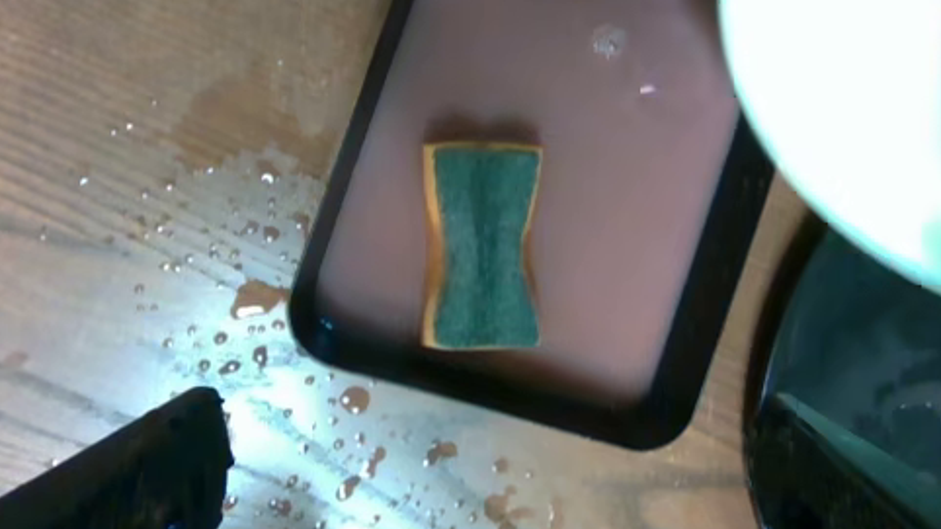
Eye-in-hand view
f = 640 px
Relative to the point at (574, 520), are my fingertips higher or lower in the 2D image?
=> higher
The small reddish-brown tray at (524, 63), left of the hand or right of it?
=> right
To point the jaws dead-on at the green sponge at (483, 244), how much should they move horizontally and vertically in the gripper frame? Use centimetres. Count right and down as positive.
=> -0.2, 6.9
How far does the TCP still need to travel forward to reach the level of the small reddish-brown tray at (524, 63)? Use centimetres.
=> 23.1
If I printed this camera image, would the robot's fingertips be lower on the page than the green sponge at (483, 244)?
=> yes
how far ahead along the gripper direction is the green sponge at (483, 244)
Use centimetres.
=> 17.2
